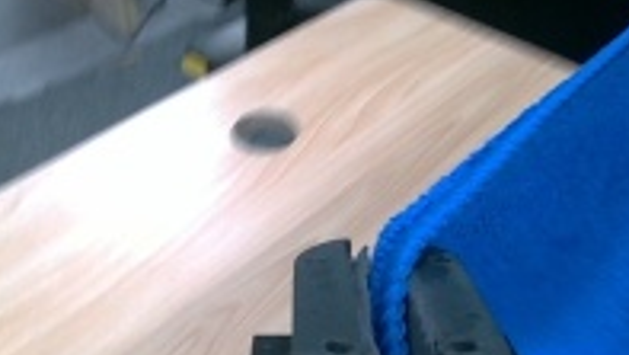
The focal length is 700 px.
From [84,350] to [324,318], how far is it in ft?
1.049

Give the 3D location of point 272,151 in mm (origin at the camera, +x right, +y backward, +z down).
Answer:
(-30, -512, -18)

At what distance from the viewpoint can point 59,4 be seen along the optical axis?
1897 mm

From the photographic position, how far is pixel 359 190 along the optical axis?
0.484 m

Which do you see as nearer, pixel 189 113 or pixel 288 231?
pixel 288 231

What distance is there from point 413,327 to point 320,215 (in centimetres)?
37.4

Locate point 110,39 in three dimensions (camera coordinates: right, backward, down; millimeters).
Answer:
(-511, -1771, -339)

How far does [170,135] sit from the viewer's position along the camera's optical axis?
519 millimetres

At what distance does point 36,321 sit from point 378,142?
0.272 m

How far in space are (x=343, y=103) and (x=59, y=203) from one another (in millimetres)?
230

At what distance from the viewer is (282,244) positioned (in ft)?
1.443

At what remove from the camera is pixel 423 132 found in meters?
0.539

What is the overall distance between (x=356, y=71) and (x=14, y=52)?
1.356 meters

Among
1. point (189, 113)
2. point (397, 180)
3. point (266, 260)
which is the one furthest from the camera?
point (189, 113)

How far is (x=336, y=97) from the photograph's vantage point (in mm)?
569

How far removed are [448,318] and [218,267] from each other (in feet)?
1.141

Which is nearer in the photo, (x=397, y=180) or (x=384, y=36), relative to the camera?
(x=397, y=180)

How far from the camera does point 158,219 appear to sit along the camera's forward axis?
45.1cm

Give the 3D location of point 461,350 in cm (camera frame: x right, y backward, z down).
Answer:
(1.7, -7.8, 2.0)

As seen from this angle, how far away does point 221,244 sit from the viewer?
17.22 inches

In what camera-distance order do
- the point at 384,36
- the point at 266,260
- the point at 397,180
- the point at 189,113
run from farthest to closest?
the point at 384,36, the point at 189,113, the point at 397,180, the point at 266,260

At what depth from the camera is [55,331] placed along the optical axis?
37.8 cm
